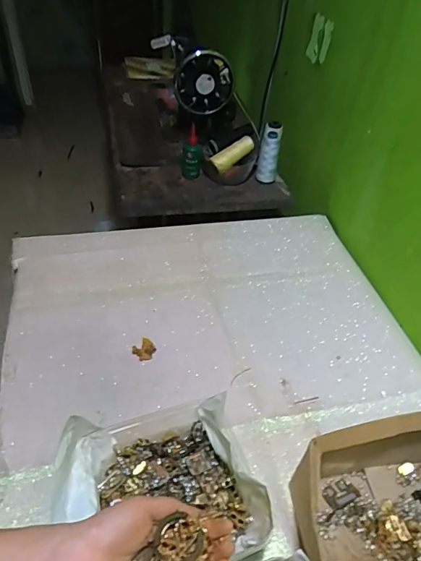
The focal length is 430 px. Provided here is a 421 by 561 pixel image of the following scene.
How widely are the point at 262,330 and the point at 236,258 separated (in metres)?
0.156

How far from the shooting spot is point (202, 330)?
0.657 m

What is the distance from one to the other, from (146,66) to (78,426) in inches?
45.84

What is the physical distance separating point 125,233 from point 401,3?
22.22 inches

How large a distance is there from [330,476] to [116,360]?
0.318 m

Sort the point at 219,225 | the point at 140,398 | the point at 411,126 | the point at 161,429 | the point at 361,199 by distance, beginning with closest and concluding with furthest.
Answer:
the point at 161,429
the point at 140,398
the point at 411,126
the point at 361,199
the point at 219,225

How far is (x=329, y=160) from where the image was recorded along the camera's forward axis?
84.2 cm

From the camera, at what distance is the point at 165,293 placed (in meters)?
0.712

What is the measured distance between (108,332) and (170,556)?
36.2 cm

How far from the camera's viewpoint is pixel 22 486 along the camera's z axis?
1.591ft

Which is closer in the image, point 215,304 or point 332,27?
point 215,304

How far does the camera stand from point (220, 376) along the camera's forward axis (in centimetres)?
59.9

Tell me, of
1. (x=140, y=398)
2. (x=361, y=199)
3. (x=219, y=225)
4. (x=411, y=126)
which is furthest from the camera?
(x=219, y=225)

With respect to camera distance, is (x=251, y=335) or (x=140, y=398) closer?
(x=140, y=398)

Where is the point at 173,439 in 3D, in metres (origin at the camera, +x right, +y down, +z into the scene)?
(-0.042, 0.183, 0.492)

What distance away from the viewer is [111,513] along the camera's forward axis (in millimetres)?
332

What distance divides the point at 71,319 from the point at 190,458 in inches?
11.63

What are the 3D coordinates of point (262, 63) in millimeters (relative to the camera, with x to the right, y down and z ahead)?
(146, -612, 1206)

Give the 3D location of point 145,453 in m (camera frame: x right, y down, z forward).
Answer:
(-0.072, 0.193, 0.476)

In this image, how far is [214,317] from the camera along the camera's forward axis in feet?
2.236

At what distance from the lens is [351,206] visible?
0.783m

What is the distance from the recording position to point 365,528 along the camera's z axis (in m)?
0.459

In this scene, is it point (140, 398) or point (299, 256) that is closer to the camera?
point (140, 398)
